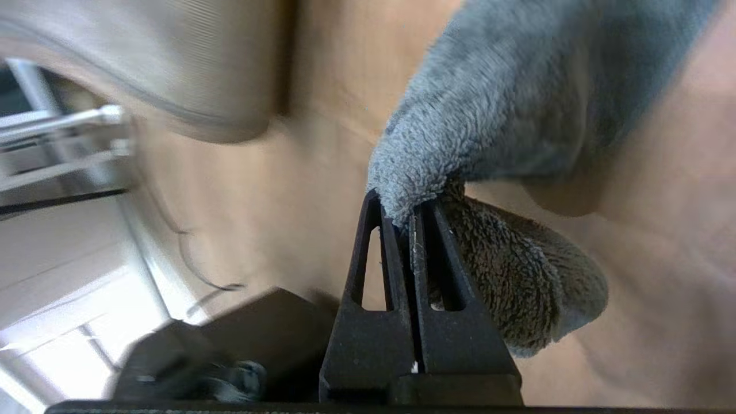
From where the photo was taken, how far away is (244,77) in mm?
310

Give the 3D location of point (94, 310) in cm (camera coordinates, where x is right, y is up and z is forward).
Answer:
(-138.8, -49.6, 185.7)

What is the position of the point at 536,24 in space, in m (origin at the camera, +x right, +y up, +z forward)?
(0.057, 0.064, 0.124)

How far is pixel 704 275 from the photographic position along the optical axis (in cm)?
17.0

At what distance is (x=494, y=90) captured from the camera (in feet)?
0.377

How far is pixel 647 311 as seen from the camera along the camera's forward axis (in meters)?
0.195

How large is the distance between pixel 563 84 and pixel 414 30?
0.137 m

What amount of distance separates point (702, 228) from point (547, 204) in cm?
7.0

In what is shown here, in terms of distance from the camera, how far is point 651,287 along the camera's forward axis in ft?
0.620

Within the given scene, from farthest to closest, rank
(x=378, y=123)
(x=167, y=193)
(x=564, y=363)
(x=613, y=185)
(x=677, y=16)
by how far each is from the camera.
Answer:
(x=167, y=193)
(x=378, y=123)
(x=564, y=363)
(x=613, y=185)
(x=677, y=16)

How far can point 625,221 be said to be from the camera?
18.6cm

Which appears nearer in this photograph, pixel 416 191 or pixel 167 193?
pixel 416 191

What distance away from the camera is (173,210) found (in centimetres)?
100.6

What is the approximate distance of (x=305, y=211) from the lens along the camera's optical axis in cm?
45.3

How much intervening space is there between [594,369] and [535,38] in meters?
0.214

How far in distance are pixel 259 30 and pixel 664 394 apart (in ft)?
1.194

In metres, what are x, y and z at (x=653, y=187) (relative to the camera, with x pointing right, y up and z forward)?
(0.133, 0.012, 0.170)

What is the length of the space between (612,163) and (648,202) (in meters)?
0.025

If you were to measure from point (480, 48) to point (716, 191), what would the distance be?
124 mm

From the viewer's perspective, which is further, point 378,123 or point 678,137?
point 378,123

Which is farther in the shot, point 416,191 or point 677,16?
point 677,16

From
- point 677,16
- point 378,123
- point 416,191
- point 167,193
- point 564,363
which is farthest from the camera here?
point 167,193

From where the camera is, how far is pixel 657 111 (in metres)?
0.152
